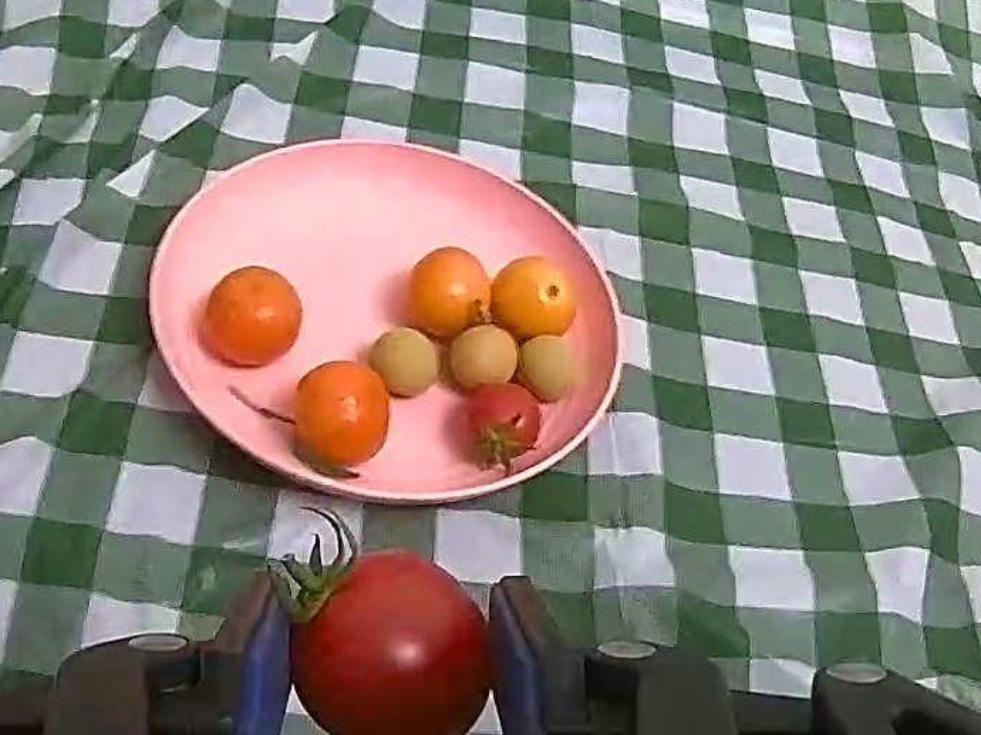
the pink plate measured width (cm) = 19.6
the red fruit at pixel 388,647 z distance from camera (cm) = 13.4
